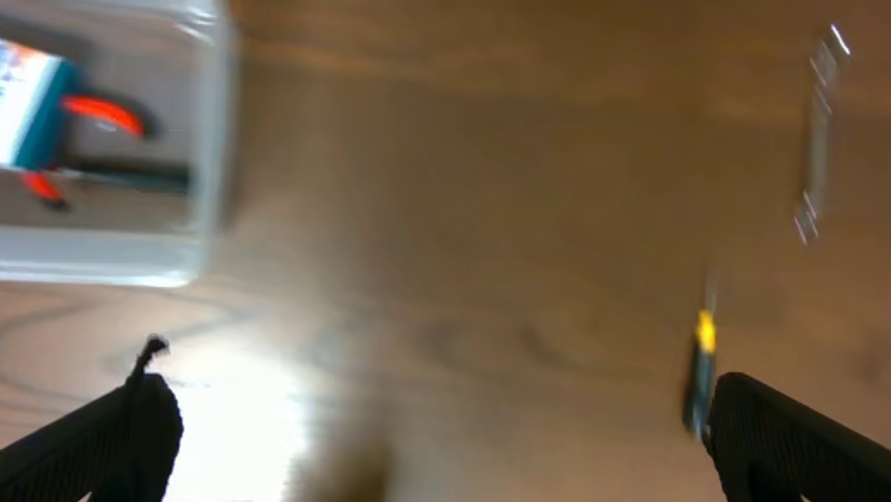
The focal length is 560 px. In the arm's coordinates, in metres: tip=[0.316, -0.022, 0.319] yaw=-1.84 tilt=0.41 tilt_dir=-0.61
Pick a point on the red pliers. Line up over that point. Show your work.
Red pliers: at (108, 113)
Where the gripper would land: (378, 242)
Gap right in the picture ≈ -0.189 m
Gap up in the picture ≈ 0.093 m
Picture right, in the arm's axes = (cos(yaw), sin(yaw)) = (cos(-1.84), sin(-1.84)) = (-0.266, -0.964)
Picture up, in the arm's axes = (-sin(yaw), cos(yaw)) = (0.964, -0.266)
Move = gap right × picture right + gap up × picture up = -0.189 × (-0.266, -0.964) + 0.093 × (0.964, -0.266) = (0.140, 0.157) m
Target = tip + move = (0.316, -0.022) + (0.140, 0.157) = (0.456, 0.135) m
Distance to move = √(0.140² + 0.157²) = 0.210 m
Lined up before the move (within 0.02 m)? 0.210 ≥ 0.02, so no
